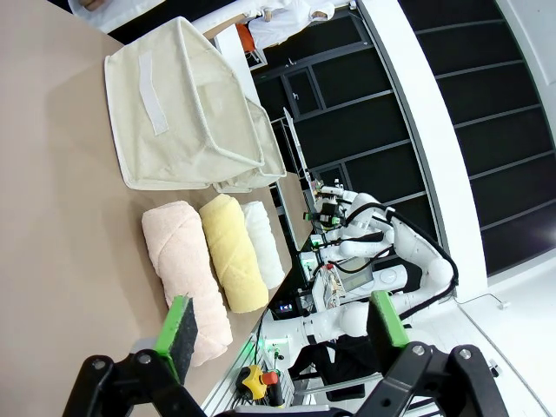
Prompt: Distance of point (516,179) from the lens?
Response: 3.44 m

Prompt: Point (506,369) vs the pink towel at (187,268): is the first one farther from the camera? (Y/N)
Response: Y

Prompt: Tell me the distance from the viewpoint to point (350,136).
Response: 4.07 m

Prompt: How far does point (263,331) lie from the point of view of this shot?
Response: 1.08 m

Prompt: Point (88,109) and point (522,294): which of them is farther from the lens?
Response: point (522,294)

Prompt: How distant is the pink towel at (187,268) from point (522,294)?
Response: 4.26 m

